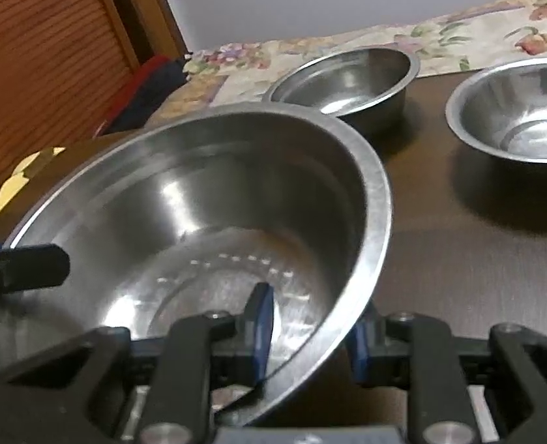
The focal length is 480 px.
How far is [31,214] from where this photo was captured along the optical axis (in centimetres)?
19.9

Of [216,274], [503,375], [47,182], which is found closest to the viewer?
[503,375]

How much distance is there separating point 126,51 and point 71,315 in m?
1.40

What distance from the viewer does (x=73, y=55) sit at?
4.018 ft

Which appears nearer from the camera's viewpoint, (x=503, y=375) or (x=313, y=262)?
(x=503, y=375)

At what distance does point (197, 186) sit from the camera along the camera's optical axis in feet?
0.73

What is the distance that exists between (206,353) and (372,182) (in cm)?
8.1

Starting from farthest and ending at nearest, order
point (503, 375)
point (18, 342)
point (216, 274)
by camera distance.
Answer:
1. point (216, 274)
2. point (18, 342)
3. point (503, 375)

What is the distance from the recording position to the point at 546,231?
9.19 inches

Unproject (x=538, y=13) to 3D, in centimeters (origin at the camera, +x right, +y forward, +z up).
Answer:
(72.7, 109.3, 56.7)

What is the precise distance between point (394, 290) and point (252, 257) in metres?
0.08

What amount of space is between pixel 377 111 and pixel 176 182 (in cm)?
17.5

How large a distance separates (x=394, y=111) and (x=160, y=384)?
1.049 feet

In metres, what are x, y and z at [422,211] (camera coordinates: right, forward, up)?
(0.091, 0.285, 0.006)

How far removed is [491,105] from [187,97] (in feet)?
3.78

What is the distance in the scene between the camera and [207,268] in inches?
8.39

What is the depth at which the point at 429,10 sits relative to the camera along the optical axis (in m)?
1.98

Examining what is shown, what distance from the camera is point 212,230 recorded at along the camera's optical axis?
224 mm

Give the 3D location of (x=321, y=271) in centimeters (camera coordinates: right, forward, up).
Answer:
(1.8, 18.5, -1.9)

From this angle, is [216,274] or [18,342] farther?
[216,274]

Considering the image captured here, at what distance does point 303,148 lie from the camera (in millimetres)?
191

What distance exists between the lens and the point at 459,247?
0.25 m

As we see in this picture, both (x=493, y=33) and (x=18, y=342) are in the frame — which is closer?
(x=18, y=342)
